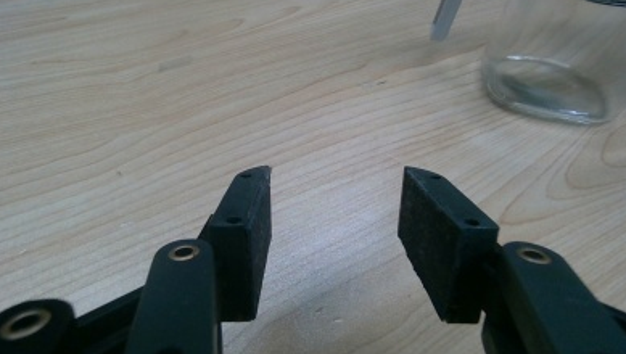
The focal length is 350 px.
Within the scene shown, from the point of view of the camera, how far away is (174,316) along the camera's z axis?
0.05 metres

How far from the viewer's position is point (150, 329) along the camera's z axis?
49 millimetres

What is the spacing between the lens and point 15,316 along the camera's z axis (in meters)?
0.05

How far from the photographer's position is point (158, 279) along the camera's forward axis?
0.06m
